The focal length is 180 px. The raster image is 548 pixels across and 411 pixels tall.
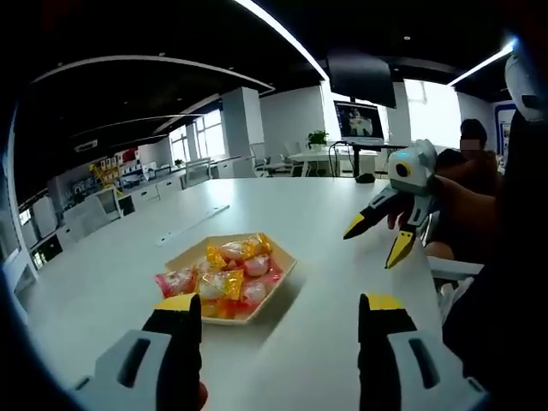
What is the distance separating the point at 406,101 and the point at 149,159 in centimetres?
832.0

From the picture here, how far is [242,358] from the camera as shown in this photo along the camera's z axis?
0.137 meters

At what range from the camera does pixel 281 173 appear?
330.0cm

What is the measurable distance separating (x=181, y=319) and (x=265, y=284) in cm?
15.3

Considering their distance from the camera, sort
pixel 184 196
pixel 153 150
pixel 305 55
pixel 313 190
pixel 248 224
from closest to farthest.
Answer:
pixel 248 224 → pixel 313 190 → pixel 184 196 → pixel 305 55 → pixel 153 150

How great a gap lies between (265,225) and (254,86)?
4709mm

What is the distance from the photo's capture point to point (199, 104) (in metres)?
4.157

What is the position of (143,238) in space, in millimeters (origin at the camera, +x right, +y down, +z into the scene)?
(-413, 90, 428)

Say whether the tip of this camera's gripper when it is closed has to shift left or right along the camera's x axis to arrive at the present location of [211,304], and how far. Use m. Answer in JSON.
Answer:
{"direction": "left", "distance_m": 0.077}

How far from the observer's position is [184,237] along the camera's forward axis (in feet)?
1.374

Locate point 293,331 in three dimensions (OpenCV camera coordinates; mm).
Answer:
(15, 137, 167)

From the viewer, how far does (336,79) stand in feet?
2.203

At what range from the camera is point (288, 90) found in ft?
13.263

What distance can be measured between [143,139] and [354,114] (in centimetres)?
695.4

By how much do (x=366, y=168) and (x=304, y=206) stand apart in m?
2.300

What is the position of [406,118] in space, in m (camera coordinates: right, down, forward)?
(3.016, -2.149, 3.127)

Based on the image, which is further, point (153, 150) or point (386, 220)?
point (153, 150)

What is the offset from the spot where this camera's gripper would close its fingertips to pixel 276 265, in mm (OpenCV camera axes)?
(-3, 36, 140)

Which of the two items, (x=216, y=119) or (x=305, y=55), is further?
(x=216, y=119)

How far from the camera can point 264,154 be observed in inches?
147.41

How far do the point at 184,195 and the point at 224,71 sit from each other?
3.093m

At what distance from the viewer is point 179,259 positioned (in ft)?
0.892

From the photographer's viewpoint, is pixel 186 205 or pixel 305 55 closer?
pixel 186 205

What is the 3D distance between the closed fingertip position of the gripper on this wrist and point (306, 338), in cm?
10.0

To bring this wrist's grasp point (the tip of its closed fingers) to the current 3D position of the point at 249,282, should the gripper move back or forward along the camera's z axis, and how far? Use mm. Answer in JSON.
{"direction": "forward", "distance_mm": 87}

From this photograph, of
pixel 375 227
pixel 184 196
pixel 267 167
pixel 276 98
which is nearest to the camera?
pixel 375 227

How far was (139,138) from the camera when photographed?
463.2cm
